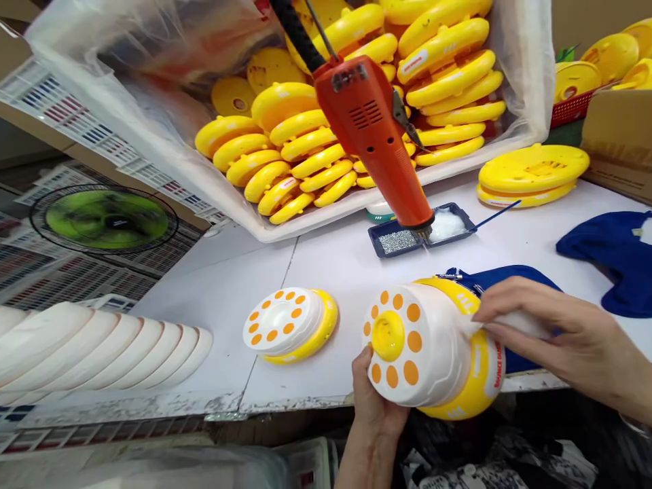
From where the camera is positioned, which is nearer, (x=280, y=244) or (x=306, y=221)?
(x=306, y=221)

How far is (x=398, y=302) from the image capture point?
0.774 feet

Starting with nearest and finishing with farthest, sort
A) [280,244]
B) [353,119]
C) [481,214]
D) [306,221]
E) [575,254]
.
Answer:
[353,119]
[575,254]
[481,214]
[306,221]
[280,244]

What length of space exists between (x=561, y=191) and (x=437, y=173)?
0.26 m

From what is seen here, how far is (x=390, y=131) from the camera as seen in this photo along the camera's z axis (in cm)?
15.1

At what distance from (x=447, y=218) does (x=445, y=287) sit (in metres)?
0.30

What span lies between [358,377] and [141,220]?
1654mm

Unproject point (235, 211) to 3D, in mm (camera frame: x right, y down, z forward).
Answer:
(-239, -121, 666)

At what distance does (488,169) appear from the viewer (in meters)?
0.41

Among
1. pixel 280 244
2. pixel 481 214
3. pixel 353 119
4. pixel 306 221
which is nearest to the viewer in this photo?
pixel 353 119

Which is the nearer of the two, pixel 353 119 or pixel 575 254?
pixel 353 119

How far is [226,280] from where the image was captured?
2.794 ft

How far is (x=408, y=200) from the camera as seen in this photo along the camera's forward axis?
7.70 inches

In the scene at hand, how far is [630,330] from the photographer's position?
18.1 centimetres

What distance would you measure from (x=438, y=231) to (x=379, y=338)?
331 millimetres

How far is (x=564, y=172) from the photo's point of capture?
0.30 metres

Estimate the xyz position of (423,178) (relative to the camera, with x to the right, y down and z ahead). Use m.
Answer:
(0.246, -0.222, 0.501)

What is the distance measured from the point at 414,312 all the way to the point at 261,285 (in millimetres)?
582

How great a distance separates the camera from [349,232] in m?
0.68

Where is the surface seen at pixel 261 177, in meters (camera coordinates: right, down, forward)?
(-0.159, -0.233, 0.610)

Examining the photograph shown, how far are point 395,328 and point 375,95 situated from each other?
0.27 metres

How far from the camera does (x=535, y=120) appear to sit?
0.37 metres
